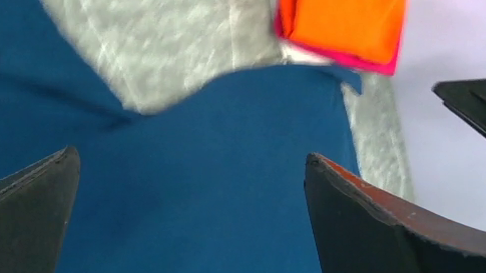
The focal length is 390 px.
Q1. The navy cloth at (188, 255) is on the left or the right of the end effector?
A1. left

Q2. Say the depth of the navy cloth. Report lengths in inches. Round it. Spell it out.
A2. sixteen inches

